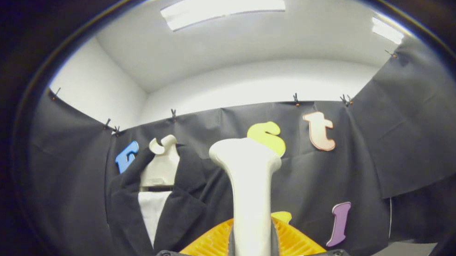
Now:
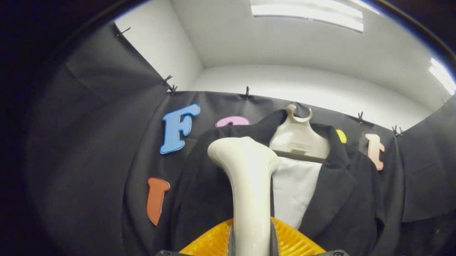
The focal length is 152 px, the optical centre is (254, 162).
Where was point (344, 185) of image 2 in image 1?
[185, 213]
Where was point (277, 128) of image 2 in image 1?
[147, 166]
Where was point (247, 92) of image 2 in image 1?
[173, 115]
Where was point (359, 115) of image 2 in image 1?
[294, 98]
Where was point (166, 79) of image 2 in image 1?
[107, 124]
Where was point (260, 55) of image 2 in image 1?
[191, 66]
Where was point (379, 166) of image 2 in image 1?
[329, 146]
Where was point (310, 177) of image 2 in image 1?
[160, 208]
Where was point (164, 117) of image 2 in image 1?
[116, 159]
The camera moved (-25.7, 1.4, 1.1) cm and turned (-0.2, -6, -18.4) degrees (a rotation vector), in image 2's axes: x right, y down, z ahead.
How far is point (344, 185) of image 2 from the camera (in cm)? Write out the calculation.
Match in image 1: (185, 213)
Lens distortion: too large to triangulate
Depth by eye ≈ 21.3 cm
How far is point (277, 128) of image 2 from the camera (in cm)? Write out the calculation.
Match in image 1: (147, 166)
Lens distortion: too large to triangulate
Depth by eye ≈ 29.7 cm
